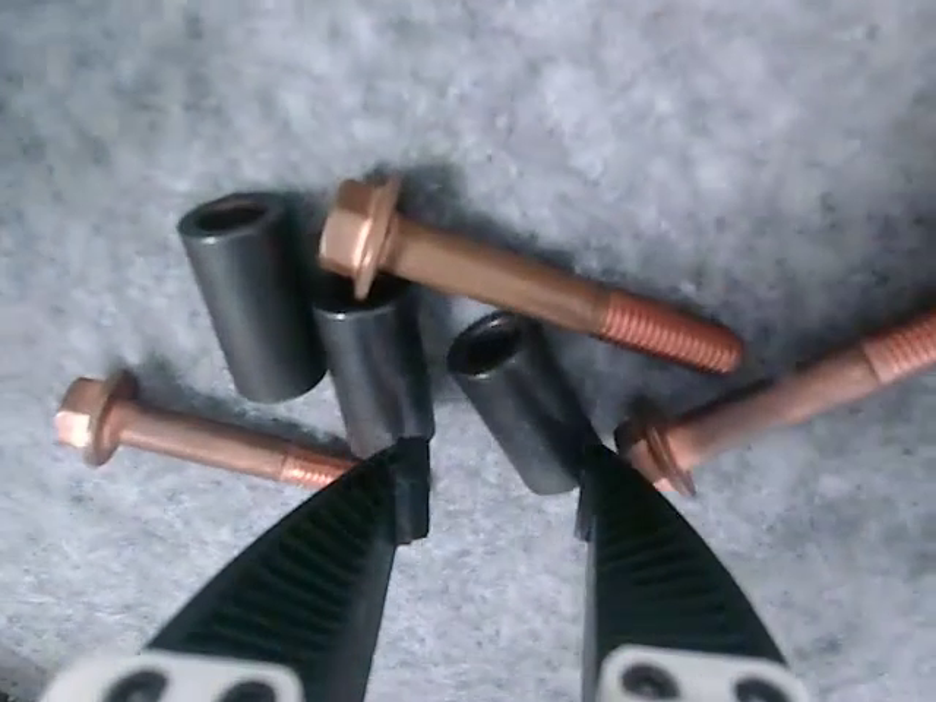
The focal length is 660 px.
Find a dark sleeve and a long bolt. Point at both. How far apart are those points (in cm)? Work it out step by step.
Dark sleeve: pixel (522, 398), depth ≈ 11.7 cm
Long bolt: pixel (514, 294), depth ≈ 11.1 cm
Gap in the image plane ≈ 1.8 cm
Depth gap = 11.7 - 11.1 = 0.6 cm
Distance = √(gap in the image plane² + depth gap²) = √(1.8² + 0.6²) = 1.9 cm
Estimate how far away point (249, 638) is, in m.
0.08
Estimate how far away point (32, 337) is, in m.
0.14
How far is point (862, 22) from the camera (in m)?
0.09
